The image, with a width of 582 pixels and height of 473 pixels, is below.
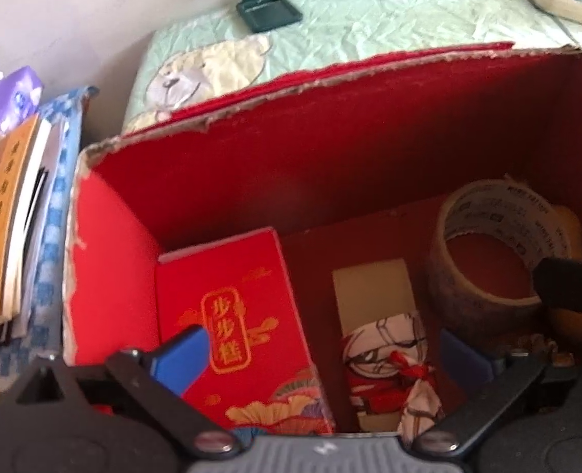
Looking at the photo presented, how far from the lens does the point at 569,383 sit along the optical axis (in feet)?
0.23

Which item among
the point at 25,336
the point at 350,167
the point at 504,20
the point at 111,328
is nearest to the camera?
the point at 111,328

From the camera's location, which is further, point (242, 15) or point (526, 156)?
point (242, 15)

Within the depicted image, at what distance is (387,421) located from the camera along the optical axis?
0.554 feet

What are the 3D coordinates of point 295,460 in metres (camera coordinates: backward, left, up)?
(-0.055, 0.000, -0.037)

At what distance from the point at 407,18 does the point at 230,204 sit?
1.161 ft

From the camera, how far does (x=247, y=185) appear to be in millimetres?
210

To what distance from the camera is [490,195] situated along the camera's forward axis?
207 mm

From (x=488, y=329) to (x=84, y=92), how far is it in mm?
542

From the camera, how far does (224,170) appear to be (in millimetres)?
196

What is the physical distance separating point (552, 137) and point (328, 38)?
0.915 ft

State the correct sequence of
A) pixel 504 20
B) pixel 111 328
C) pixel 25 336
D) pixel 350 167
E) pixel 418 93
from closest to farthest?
pixel 111 328 < pixel 418 93 < pixel 350 167 < pixel 25 336 < pixel 504 20

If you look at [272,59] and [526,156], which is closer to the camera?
[526,156]

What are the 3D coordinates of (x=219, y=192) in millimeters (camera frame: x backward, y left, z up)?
(-211, 41, 24)

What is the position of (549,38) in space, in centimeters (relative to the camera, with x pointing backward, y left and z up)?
(-35.3, -32.5, 25.9)

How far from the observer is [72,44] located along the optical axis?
0.46 m

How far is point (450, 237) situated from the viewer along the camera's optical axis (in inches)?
9.44

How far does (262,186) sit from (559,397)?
7.10 inches

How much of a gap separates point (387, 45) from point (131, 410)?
0.41 m

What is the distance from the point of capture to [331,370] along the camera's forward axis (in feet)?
0.70

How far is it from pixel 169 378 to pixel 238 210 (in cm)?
13.6

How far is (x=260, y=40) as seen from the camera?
410 millimetres
